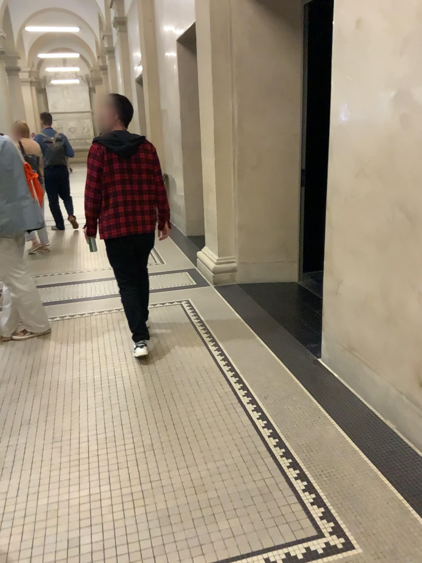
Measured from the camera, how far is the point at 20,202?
3.40 metres

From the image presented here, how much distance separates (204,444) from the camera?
2350 mm

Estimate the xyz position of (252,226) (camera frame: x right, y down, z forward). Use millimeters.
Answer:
(404, -527, 4637)

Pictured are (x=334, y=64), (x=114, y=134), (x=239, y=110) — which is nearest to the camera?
(x=334, y=64)

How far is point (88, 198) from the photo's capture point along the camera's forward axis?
10.4ft

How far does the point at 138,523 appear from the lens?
1.89 m

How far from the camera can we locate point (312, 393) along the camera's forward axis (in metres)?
2.77

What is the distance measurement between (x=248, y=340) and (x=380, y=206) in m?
1.55

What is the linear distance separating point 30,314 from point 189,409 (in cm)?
170

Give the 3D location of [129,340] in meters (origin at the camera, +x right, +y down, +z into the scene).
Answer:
(-0.62, 0.46, 3.56)

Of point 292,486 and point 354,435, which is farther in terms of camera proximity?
point 354,435

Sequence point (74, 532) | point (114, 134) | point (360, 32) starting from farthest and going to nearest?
point (114, 134), point (360, 32), point (74, 532)

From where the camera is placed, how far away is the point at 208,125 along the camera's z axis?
448cm

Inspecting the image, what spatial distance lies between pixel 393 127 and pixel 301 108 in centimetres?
237

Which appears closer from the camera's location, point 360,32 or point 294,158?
point 360,32

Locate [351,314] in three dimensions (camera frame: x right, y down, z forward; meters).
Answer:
(0.80, 0.20, 2.70)

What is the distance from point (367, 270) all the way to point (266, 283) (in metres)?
2.26

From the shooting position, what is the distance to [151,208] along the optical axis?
10.6ft

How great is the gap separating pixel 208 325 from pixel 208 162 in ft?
5.61

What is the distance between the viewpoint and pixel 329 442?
2.33m

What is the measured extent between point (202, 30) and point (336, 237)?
2.72 meters

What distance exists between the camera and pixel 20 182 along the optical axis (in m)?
3.43

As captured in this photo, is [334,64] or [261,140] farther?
[261,140]
